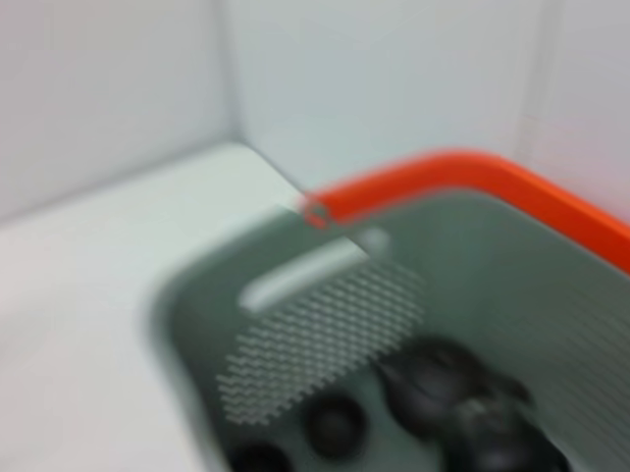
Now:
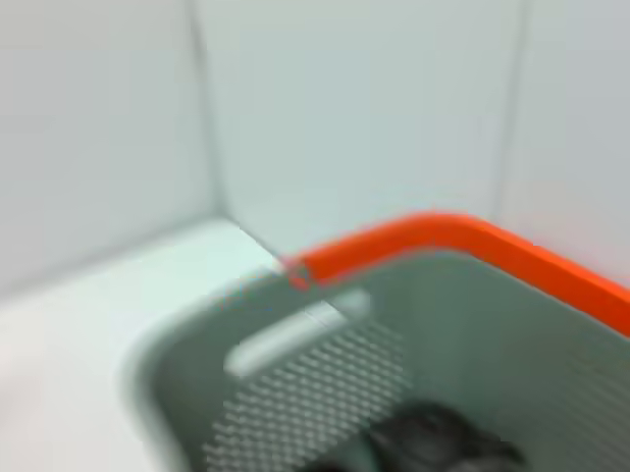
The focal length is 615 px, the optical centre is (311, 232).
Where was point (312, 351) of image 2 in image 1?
[326, 287]
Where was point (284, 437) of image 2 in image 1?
[296, 368]
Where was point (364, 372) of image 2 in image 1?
[376, 308]
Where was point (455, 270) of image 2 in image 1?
[474, 211]
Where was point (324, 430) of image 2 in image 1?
[334, 361]
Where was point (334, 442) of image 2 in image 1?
[344, 373]
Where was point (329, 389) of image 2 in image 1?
[341, 324]
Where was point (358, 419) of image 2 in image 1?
[368, 351]
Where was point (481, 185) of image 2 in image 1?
[508, 122]
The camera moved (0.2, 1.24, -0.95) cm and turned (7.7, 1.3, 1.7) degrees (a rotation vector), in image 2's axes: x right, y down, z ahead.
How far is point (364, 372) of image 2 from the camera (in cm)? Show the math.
In image 1: (376, 308)
Lens distortion: small
Corrected for the turn = (376, 308) rotated by (-7.7, -1.3, -1.7) degrees = (367, 392)
Shift in y = 392 - 372 = 20 px
Pixels from centre = 392 - 232 = 160 px
Depth = (focal length * move down - pixels from centre * move ahead) / shift = (615 * 1.24 - 160 * (-0.95)) / 20 = (762.6 - (-152)) / 20 = 914.6 / 20 = 45.7 cm
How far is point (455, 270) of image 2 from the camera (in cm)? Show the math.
In image 1: (474, 211)
Lens distortion: small
Corrected for the turn = (474, 211) rotated by (-7.7, -1.3, -1.7) degrees = (460, 289)
Shift in y = 289 - 270 = 19 px
Pixels from centre = 289 - 232 = 57 px
Depth = (focal length * move down - pixels from centre * move ahead) / shift = (615 * 1.24 - 57 * (-0.95)) / 19 = (762.6 - (-54.15)) / 19 = 816.75 / 19 = 43.0 cm
